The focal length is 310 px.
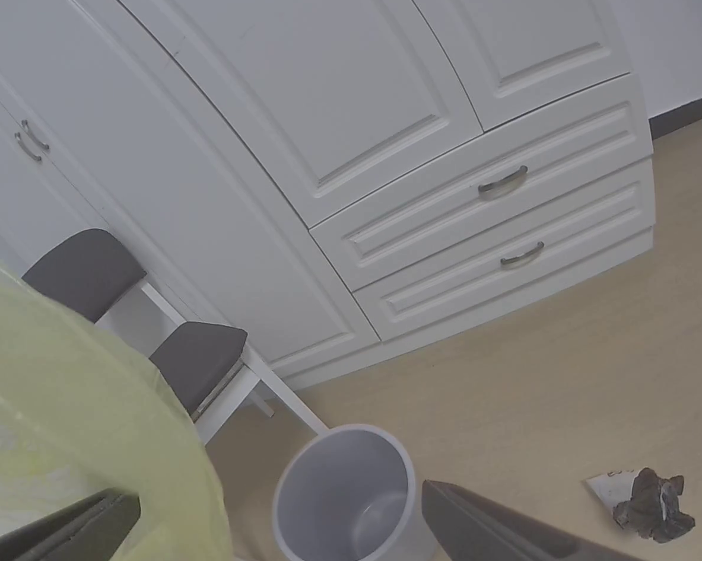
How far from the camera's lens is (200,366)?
1.405 ft

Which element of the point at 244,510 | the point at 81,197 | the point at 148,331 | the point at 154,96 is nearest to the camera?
the point at 154,96

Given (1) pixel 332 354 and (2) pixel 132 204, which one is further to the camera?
(1) pixel 332 354

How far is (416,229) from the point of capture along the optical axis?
667mm

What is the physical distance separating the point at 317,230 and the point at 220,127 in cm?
28.6

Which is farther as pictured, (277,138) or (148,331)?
(148,331)

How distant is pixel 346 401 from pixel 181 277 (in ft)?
1.84

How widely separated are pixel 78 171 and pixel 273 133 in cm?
48.1

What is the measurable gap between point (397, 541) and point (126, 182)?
82.7cm

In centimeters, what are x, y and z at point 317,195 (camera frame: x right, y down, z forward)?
(-6.3, -17.2, 62.6)

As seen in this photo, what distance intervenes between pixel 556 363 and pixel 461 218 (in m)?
0.37

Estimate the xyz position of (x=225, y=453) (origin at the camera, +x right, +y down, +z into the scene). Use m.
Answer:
(-0.399, 0.568, 0.851)

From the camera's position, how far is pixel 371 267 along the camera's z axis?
2.327 feet

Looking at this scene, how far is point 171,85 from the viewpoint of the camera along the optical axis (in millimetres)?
486

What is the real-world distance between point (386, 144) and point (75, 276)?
0.73m

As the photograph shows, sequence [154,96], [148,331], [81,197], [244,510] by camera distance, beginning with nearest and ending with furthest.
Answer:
[154,96], [81,197], [244,510], [148,331]

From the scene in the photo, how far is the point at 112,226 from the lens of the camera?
61.9 centimetres

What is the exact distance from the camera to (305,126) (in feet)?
1.82

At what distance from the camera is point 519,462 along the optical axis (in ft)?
1.61

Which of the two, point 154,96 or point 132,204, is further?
point 132,204

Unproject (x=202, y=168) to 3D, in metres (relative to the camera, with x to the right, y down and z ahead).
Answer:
(-0.292, -0.242, 0.577)

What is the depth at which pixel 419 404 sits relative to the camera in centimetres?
70.8

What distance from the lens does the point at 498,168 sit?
59.7 cm
